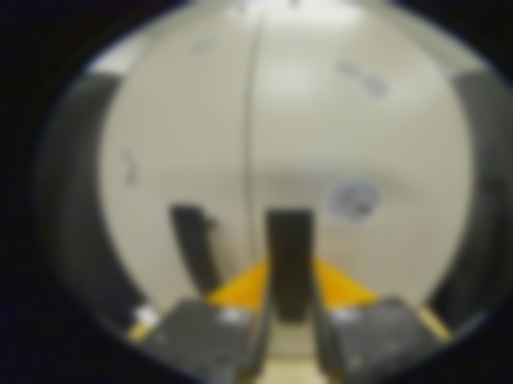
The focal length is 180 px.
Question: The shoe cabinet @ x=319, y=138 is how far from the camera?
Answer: Roughly 118 millimetres.

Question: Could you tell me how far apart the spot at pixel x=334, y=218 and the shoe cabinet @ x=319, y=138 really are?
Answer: Roughly 72 millimetres.

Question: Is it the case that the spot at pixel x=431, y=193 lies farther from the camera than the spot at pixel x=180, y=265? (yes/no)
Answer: No.

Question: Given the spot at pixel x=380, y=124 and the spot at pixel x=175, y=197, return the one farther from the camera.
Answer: The spot at pixel x=175, y=197.

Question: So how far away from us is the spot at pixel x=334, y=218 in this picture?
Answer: Roughly 123 millimetres.

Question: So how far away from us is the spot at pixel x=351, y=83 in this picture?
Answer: Roughly 104 millimetres.

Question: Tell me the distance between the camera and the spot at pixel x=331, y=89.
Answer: Roughly 110 millimetres.

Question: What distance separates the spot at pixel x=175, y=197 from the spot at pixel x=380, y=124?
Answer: Roughly 199 millimetres.

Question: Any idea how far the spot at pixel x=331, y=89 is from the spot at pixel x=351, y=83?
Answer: Roughly 22 millimetres.

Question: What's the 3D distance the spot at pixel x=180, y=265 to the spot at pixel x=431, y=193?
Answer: Roughly 279 millimetres.

